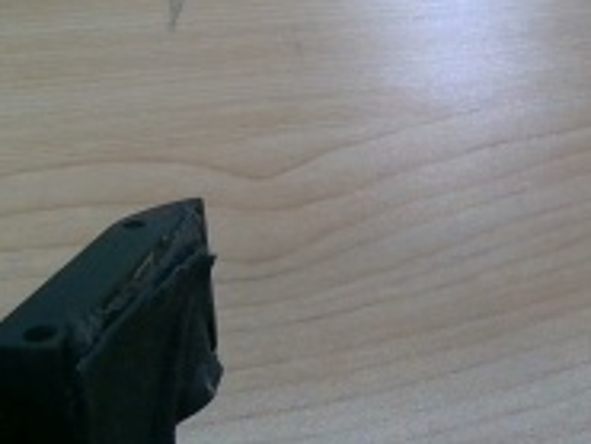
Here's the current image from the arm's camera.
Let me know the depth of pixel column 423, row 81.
Approx. 185 mm.
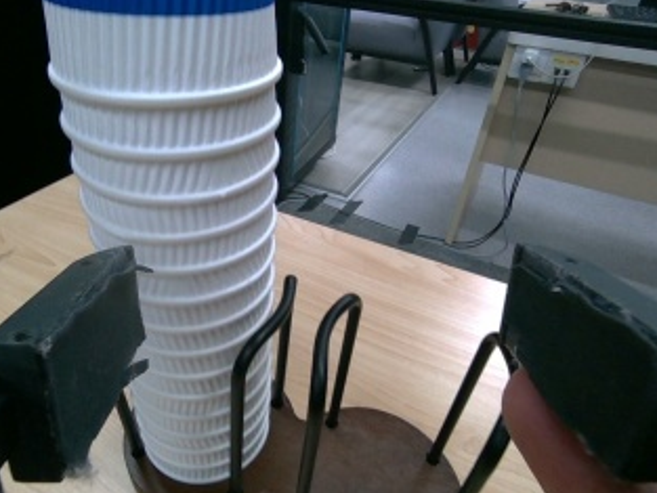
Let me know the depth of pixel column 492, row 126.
Approx. 1411 mm.
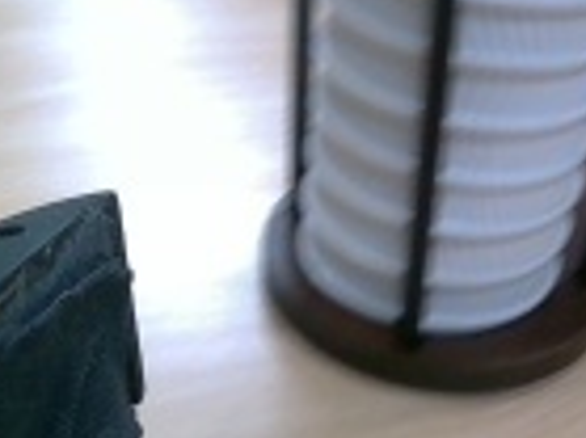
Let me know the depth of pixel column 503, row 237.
Approx. 230 mm.
